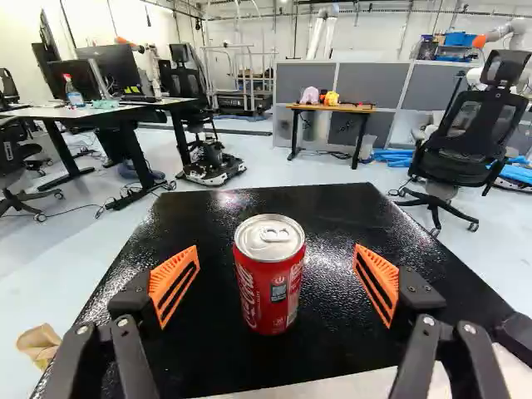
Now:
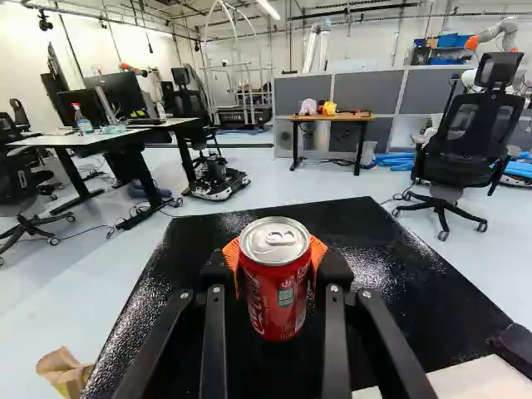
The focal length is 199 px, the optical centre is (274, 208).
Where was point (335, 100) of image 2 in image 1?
[338, 91]
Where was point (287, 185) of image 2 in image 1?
[284, 175]
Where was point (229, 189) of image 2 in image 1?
[224, 174]
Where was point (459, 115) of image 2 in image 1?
[460, 113]
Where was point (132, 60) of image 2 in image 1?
[129, 34]
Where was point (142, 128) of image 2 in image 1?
[136, 105]
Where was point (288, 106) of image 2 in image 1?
[290, 94]
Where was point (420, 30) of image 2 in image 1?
[428, 25]
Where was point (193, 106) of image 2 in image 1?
[190, 86]
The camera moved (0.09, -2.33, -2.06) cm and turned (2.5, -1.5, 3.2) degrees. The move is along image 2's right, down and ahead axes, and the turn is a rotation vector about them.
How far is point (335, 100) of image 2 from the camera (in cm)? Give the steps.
In image 1: (338, 91)
Lens distortion: small
With the camera's turn undone = (338, 91) rotated by (-2.5, 1.5, -3.2) degrees = (336, 98)
Disparity in y = 98 - 100 = -2 px, too small to triangulate
Estimated depth ≈ 267.9 cm
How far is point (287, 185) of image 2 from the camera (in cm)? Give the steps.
In image 1: (284, 175)
Lens distortion: small
With the camera's turn undone = (284, 175) rotated by (-2.5, 1.5, -3.2) degrees = (288, 183)
Disparity in y = 183 - 185 = -2 px, too small to triangulate
Estimated depth ≈ 245.5 cm
